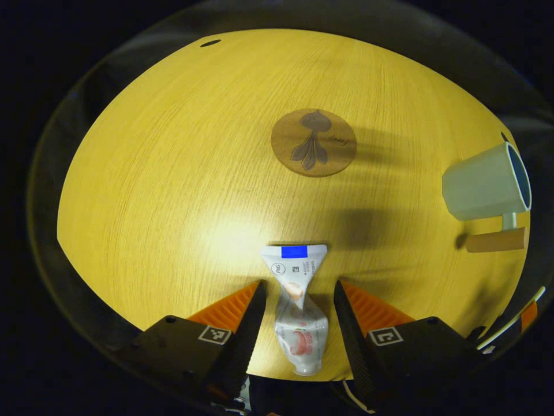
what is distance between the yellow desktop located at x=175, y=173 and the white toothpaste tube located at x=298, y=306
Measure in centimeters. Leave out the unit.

16

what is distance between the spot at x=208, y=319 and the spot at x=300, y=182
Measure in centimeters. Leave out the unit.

13

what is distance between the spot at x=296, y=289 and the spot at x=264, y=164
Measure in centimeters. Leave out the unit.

11

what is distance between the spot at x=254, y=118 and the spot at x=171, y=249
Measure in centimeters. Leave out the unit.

16

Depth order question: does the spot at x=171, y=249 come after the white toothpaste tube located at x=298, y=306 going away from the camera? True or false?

True.

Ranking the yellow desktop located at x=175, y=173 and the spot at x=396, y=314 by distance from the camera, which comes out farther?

yellow desktop located at x=175, y=173

